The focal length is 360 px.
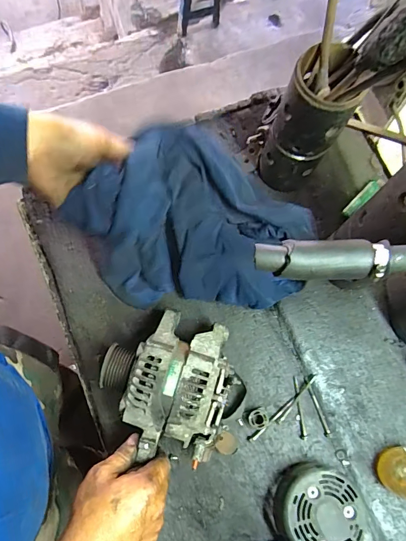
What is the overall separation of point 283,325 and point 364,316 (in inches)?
4.50

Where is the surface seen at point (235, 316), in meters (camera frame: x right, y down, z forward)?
(0.045, 0.072, 0.517)

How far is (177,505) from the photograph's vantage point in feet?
1.392

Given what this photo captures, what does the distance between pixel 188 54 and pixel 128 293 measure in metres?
1.911

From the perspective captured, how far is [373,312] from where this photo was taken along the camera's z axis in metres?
0.524

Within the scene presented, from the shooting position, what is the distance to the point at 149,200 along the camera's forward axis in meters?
0.430

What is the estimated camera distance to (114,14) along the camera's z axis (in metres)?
2.309

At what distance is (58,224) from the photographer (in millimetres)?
545

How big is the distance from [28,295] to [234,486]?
1.139 m

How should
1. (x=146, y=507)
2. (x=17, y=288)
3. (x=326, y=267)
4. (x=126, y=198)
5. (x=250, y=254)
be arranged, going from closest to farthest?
(x=326, y=267) < (x=146, y=507) < (x=126, y=198) < (x=250, y=254) < (x=17, y=288)

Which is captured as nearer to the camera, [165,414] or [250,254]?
[165,414]

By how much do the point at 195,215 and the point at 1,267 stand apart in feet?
3.817

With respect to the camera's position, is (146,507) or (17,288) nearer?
(146,507)

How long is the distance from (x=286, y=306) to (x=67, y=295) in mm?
312

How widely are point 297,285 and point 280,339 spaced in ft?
0.261

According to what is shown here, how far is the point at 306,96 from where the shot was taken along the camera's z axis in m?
0.419

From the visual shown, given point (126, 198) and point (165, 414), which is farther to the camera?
point (126, 198)

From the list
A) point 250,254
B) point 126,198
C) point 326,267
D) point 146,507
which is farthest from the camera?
point 250,254

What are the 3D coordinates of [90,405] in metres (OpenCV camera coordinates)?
(-0.158, 0.194, 0.482)

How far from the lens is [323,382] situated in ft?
1.588

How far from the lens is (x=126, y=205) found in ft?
1.371

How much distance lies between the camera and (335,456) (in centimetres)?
45.4

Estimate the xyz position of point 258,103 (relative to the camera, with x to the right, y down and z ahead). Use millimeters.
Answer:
(84, -250, 622)
